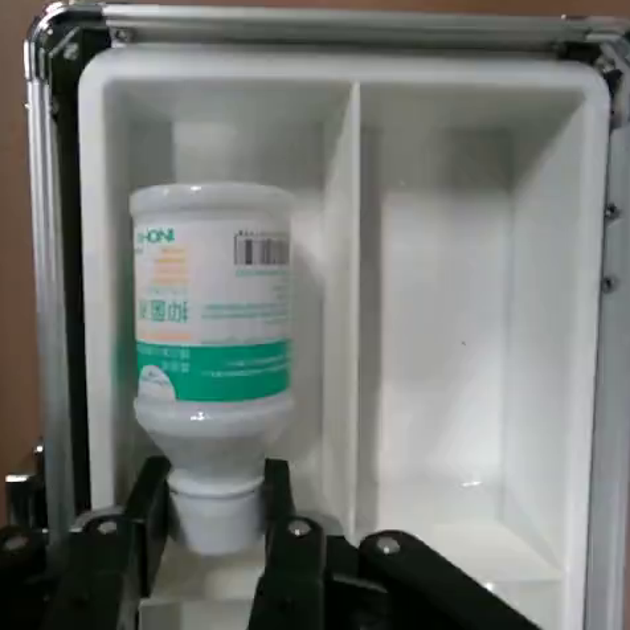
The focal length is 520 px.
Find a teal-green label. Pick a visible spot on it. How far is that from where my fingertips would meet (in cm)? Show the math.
Where the fingertips would meet: at (218, 486), depth ≈ 15.6 cm
Teal-green label: at (183, 372), depth ≈ 12.5 cm
Ahead = object depth - fingertip depth = 12.5 - 15.6 = -3.1 cm
Right of the fingertips ≈ -0.7 cm
Down from the fingertips ≈ -3.8 cm
Total distance = √(ahead² + right² + down²) = √((-3.1)² + (-0.7)² + (-3.8)²) = 5.0 cm
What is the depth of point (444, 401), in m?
0.178
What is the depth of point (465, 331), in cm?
17.6
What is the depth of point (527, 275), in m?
0.164
